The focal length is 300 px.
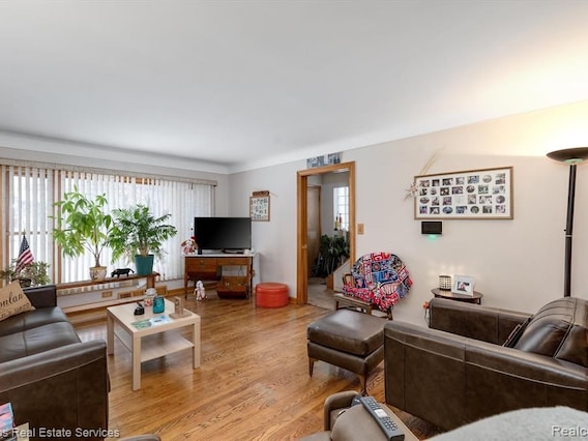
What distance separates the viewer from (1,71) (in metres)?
2.16

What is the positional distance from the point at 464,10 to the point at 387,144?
2.17m

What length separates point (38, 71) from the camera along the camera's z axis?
2.17 metres

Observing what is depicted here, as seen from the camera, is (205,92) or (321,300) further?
(321,300)

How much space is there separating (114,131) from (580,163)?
184 inches

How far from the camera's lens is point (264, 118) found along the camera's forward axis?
10.7ft

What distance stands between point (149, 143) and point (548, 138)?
4.55 meters

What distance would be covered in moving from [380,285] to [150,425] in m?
2.49

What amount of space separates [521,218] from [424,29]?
6.69 feet

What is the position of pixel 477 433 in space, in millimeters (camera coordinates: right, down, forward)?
(199, 230, 334)

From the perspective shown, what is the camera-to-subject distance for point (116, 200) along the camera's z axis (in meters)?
4.60

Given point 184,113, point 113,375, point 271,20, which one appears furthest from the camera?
point 184,113

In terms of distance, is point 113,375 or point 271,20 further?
point 113,375

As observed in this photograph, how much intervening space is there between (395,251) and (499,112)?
5.71 feet

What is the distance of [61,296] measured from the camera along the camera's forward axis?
400 centimetres

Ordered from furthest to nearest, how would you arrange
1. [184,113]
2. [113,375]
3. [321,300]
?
[321,300] > [184,113] > [113,375]

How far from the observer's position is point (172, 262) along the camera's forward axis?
5.25 meters

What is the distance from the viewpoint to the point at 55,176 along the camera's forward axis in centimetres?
403

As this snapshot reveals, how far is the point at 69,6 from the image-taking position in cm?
152

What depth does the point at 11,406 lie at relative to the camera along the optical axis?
4.39 ft

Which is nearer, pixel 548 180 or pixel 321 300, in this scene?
pixel 548 180

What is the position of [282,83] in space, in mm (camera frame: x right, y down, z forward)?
(-98, -1102, 2436)

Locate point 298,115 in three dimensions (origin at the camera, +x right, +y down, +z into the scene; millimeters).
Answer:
(45, -1097, 3171)
